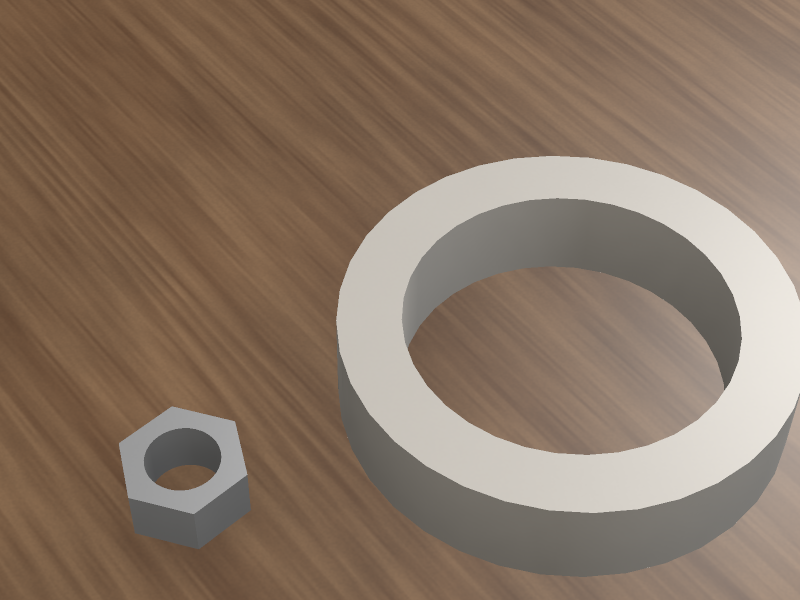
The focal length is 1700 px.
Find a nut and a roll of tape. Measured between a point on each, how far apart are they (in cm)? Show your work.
Nut: at (176, 449), depth ≈ 37.8 cm
Roll of tape: at (545, 490), depth ≈ 35.0 cm
Difference in the image plane ≈ 8.0 cm
Depth difference = 37.8 - 35.0 = 2.8 cm
Straight-line distance = sqrt(difference in the image plane^2 + depth difference^2) = sqrt(8.0^2 + 2.8^2) = 8.5 cm
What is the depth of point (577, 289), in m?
0.42
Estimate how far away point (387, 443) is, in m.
0.36
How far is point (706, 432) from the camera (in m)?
0.36
